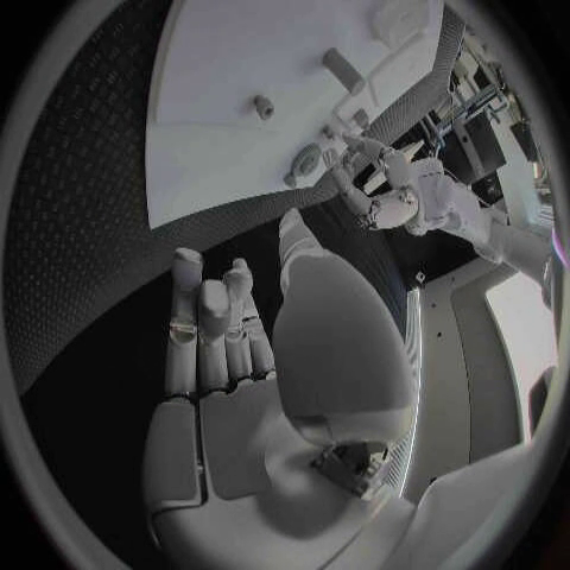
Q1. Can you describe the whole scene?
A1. A wide, round fisheye view shows a large pale robotic hand in the foreground, with its fingers pointing toward a white table. A few small grey objects sit on the table, and a second robotic hand and arm reach toward some of them. Around the table are a dark textured surface, a bright strip of light and some cluttered equipment in the background.

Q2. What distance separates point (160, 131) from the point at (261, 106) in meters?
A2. 0.07 m

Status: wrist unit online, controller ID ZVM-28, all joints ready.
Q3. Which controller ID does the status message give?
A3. The controller ID is ZVM-28.

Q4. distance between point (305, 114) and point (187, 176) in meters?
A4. 0.14 m

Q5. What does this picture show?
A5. It shows a pale robotic hand close to the camera, with a white table holding a few small objects and another robotic hand beyond it.

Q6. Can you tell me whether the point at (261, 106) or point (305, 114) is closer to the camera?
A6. the point at (261, 106)

